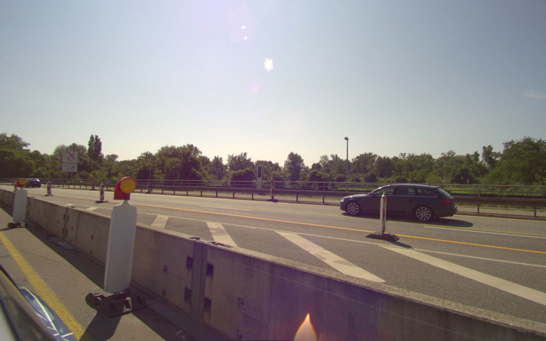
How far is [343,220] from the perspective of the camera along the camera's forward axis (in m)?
11.5

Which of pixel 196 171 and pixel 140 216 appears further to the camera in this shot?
pixel 196 171

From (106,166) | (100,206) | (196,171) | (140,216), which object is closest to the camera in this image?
(140,216)

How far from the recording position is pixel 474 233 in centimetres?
887

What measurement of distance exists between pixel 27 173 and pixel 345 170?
308 feet

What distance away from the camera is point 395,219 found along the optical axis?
11540 millimetres

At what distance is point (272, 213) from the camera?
526 inches

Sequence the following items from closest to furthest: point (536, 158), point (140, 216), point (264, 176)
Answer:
point (140, 216) → point (264, 176) → point (536, 158)

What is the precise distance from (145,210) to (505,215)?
1696 cm

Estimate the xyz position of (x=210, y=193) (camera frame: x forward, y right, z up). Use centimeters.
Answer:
(2750, -569, -228)

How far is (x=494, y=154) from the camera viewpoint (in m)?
79.7

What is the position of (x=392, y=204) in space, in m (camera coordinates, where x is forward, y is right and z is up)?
(11.64, 5.06, -1.41)

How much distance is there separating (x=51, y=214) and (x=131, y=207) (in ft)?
28.4

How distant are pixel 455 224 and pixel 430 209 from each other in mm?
902

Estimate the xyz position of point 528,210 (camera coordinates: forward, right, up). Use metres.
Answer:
(13.62, 12.48, -1.89)

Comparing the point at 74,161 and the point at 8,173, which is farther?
the point at 8,173

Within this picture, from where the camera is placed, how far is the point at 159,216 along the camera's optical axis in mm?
12585

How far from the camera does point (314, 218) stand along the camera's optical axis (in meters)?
12.0

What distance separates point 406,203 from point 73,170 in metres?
59.2

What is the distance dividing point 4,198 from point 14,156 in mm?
82493

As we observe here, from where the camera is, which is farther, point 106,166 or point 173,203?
point 106,166

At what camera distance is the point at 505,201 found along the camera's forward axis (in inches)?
488

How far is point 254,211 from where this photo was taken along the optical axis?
47.7ft
